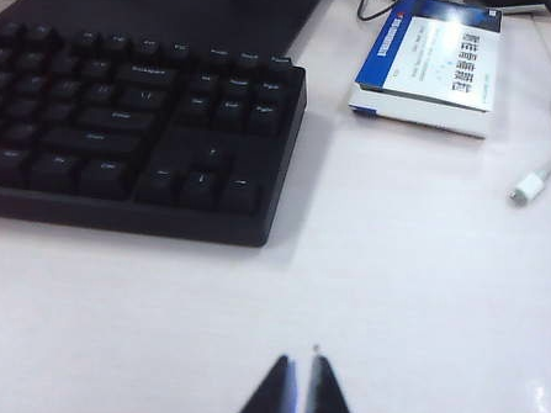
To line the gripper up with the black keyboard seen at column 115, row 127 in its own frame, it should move 12.0 centimeters to the left and 5.3 centimeters down.
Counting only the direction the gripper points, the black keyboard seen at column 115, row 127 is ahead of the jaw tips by 19.8 centimeters.
